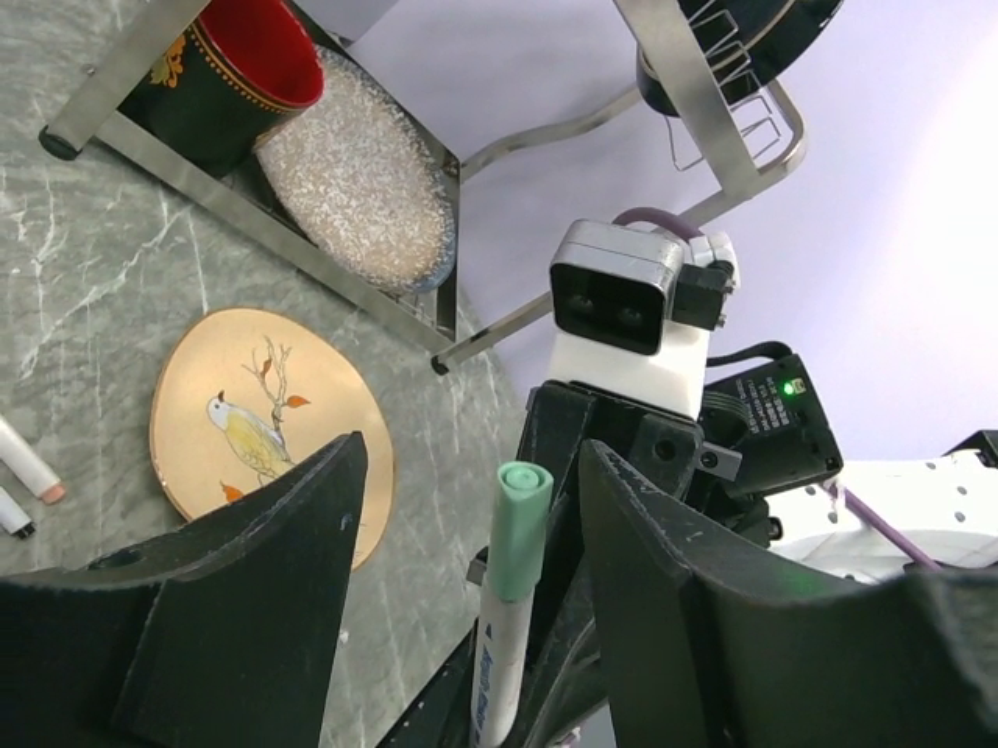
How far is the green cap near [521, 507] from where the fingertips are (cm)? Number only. 2.9
